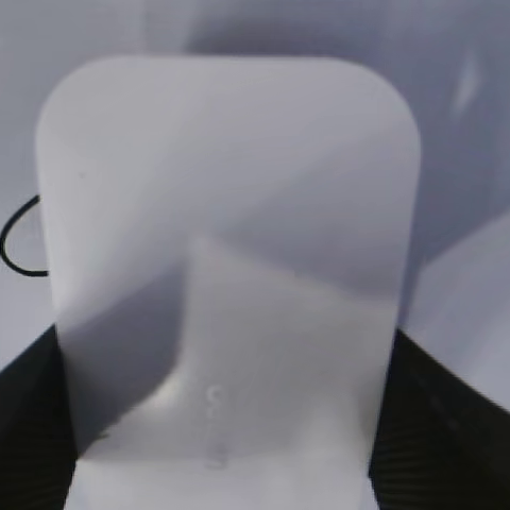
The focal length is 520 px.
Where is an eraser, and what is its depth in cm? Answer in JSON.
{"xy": [226, 266], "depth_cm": 8.9}
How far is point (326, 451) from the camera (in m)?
0.104
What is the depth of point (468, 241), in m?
0.152
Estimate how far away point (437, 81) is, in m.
0.131
